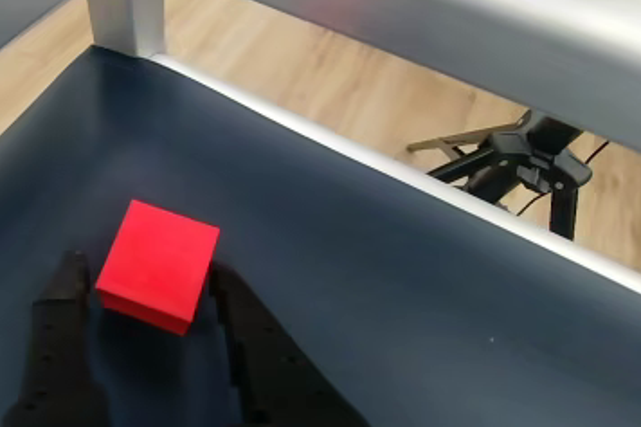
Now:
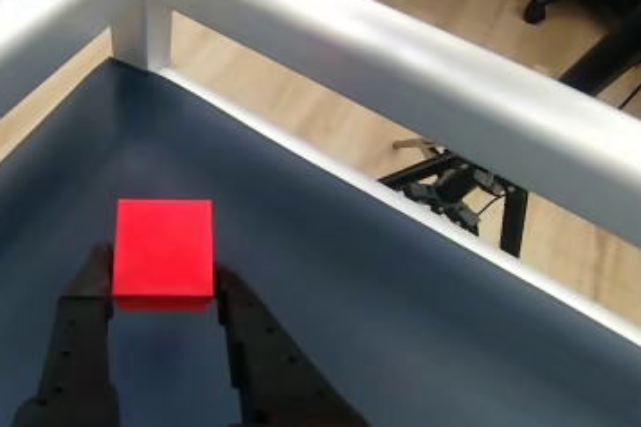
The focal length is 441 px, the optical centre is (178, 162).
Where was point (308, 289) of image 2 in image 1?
[362, 323]
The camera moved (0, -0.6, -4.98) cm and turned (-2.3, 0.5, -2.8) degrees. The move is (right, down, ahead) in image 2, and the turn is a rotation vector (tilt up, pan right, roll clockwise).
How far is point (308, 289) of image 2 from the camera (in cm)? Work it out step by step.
Match in image 1: (362, 323)
Lens distortion: small
With the camera's turn undone = (362, 323) rotated by (2.3, -0.5, 2.8) degrees = (347, 311)
Disparity in x = 347 − 308 = 39 px
Pixels from centre = 347 − 178 = 169 px
Depth = (focal length × move right − pixels from centre × move ahead) ÷ disparity = (441 × 0 − 169 × (-4.98)) ÷ 39 = (0 − (-841.62)) ÷ 39 = 841.62 ÷ 39 = 21.6 cm
